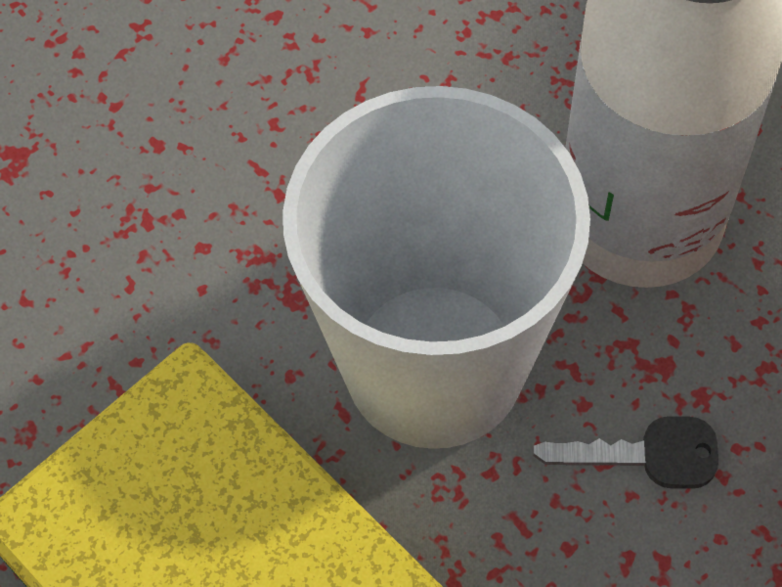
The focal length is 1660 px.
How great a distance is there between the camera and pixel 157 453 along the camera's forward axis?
39.5cm

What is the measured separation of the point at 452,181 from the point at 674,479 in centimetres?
9.4

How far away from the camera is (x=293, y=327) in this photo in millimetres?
439

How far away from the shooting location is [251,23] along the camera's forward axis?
48.3 centimetres

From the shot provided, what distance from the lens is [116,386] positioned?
0.432 m

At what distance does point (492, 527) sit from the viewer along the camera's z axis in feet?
1.355

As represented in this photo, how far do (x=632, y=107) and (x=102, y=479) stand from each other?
151mm

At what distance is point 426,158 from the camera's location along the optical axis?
1.291 feet

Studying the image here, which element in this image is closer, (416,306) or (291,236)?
(291,236)

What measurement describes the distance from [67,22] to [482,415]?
0.179m

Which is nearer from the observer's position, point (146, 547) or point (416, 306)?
point (146, 547)

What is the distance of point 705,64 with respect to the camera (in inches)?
14.01

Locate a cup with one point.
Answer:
[436,254]

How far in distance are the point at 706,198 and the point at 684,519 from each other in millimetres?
80

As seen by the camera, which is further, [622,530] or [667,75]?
[622,530]

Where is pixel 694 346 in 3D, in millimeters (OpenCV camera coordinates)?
(79, 14, 434)

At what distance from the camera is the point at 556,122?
18.34 inches

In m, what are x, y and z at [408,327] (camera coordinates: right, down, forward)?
(0.004, 0.009, 0.434)
